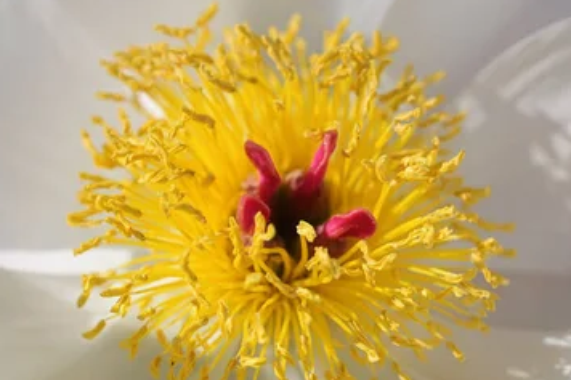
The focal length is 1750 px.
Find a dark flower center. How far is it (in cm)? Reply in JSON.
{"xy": [300, 202], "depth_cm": 21.4}
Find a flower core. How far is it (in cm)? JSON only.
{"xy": [284, 210], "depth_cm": 21.4}
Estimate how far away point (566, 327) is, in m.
0.209
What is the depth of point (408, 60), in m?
0.225
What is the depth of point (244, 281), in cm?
20.6
